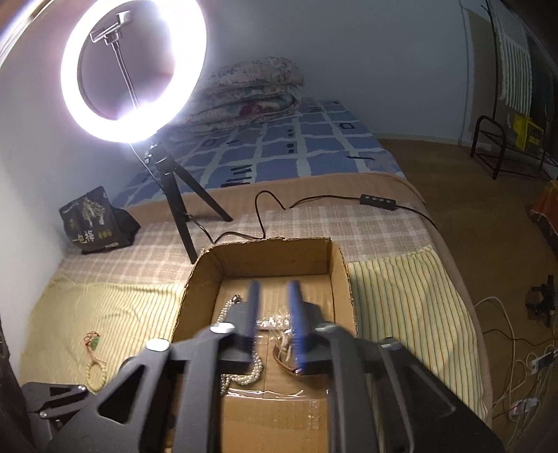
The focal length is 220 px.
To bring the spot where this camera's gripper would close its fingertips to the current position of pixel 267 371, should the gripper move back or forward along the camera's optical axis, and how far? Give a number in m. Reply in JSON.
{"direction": "forward", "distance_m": 0.069}

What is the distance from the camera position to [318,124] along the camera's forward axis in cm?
81.8

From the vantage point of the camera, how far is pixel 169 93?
207mm

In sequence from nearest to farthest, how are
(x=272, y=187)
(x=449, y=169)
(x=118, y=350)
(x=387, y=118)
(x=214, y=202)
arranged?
(x=118, y=350)
(x=214, y=202)
(x=272, y=187)
(x=449, y=169)
(x=387, y=118)

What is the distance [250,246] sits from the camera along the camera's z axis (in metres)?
0.264

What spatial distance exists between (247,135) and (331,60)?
88.6cm

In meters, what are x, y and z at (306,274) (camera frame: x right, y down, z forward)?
(0.042, 0.057, 0.280)

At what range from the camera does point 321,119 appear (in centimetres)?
86.5

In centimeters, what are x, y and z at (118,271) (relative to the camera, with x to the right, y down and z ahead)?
(-32.5, 8.3, 35.5)

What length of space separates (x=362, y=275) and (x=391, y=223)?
0.123 metres

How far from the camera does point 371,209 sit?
359 mm

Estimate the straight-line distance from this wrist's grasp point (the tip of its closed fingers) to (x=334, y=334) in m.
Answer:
0.061

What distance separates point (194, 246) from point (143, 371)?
34.2cm

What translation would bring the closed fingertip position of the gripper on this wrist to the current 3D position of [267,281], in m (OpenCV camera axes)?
(-0.011, 0.030, 0.155)

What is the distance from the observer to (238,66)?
74.7 cm

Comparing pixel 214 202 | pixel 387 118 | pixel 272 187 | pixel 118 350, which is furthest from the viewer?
pixel 387 118

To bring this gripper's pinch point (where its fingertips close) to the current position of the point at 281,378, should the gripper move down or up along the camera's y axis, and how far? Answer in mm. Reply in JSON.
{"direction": "down", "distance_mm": 119}

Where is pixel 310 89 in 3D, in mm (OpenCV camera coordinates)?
(241, -949, 1195)

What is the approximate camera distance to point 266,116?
3.014 ft

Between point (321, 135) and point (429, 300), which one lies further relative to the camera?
point (321, 135)

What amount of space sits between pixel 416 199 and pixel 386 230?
13.6 centimetres

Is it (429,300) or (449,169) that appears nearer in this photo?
(429,300)

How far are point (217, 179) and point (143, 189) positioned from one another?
312 mm

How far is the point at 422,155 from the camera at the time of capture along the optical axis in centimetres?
113.7

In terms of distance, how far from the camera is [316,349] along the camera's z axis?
2.76 inches

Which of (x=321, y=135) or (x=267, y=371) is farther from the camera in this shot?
(x=321, y=135)

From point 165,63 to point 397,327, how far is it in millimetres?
422
